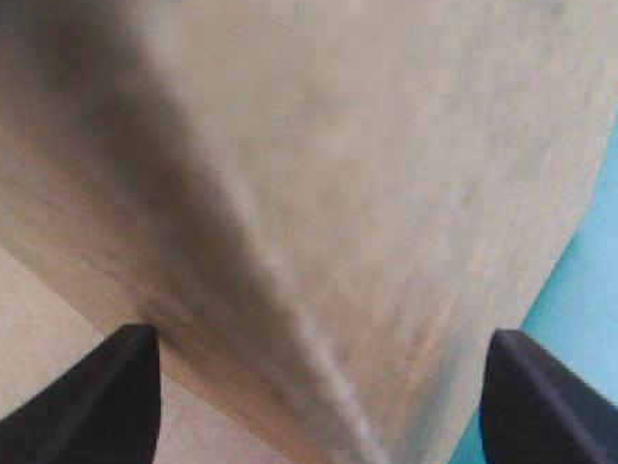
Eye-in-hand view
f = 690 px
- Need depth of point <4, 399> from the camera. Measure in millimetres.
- ~240 millimetres
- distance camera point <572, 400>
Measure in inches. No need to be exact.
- ~4 inches
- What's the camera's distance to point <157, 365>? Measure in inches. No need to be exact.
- ~5 inches
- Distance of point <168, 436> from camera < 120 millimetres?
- no
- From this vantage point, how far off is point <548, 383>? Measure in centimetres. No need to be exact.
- ~10 centimetres
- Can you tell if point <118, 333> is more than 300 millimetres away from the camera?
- no
